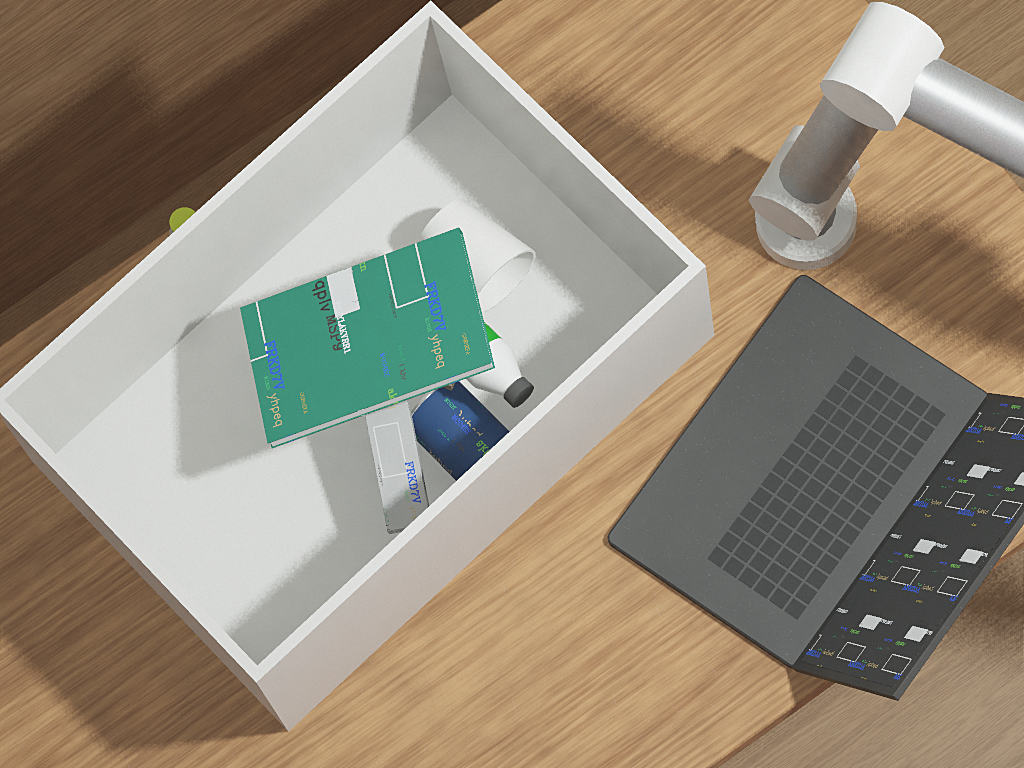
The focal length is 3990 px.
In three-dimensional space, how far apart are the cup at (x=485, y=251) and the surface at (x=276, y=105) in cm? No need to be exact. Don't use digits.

one hundred one centimetres

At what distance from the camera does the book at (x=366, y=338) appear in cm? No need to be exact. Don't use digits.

four hundred centimetres

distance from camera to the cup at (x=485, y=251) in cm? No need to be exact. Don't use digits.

four hundred eight centimetres

